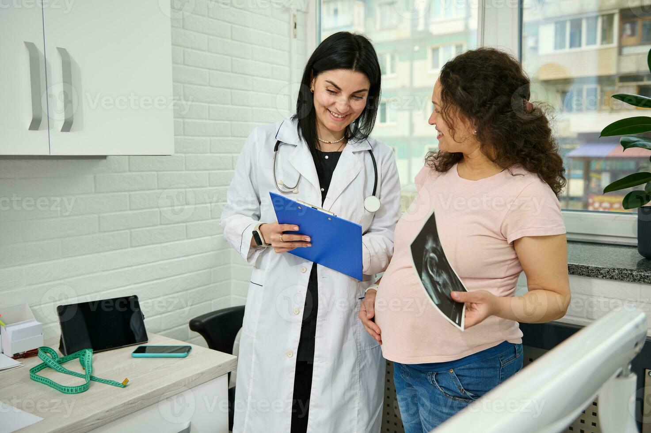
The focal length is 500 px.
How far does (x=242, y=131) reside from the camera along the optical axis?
2.68 metres

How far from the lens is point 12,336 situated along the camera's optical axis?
170 centimetres

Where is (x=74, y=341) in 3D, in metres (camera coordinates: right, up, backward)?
(-0.89, -0.44, -1.78)

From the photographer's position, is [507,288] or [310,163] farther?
[310,163]

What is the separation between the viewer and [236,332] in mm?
2387

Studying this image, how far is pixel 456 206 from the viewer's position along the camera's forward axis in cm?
120

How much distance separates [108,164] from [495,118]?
1.59 metres

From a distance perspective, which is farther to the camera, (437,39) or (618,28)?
(437,39)

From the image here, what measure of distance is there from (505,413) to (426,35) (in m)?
2.35

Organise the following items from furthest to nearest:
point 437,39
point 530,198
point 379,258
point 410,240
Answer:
point 437,39 → point 379,258 → point 410,240 → point 530,198

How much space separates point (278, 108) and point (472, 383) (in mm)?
2048

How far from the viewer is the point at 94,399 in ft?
4.80

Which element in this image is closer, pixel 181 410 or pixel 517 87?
pixel 517 87

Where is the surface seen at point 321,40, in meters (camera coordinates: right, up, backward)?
(-0.03, 1.01, -2.90)

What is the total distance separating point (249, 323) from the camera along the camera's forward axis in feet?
5.30

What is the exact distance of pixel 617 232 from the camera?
6.29ft

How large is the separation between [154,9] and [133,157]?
663 mm

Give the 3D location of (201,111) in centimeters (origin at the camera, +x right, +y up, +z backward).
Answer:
(-61, 51, -246)

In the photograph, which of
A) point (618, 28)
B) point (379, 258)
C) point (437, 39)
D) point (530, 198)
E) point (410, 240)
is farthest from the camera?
point (437, 39)

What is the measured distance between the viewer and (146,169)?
88.3 inches

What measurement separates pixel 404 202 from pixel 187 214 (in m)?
1.06

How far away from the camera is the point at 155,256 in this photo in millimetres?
2318

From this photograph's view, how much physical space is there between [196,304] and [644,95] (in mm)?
2141
